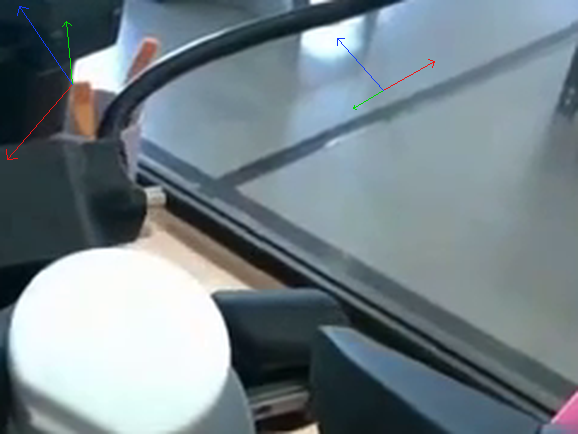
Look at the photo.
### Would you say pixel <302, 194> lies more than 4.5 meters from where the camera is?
no

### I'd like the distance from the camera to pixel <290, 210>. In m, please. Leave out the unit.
2.30

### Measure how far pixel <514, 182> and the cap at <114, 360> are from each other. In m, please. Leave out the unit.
2.59

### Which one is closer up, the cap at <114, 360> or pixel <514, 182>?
cap at <114, 360>

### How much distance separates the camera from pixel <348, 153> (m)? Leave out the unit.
2.63

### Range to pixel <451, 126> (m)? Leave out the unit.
2.87

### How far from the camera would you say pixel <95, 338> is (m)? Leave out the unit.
0.09

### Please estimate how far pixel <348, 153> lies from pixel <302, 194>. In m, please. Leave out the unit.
0.32

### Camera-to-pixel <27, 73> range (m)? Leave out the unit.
0.21

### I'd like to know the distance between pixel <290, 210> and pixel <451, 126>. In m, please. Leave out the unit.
0.84

